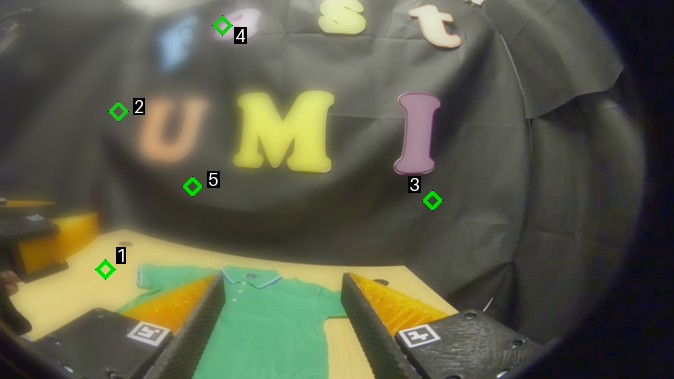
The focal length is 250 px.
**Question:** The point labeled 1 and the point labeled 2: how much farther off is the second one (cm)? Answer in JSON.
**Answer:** {"result_cm": 30.0}

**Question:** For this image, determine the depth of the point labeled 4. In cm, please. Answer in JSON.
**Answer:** {"result_cm": 73.4}

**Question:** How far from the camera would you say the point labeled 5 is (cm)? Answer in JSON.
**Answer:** {"result_cm": 74.9}

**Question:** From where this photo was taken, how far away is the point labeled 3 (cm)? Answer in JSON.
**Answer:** {"result_cm": 78.1}

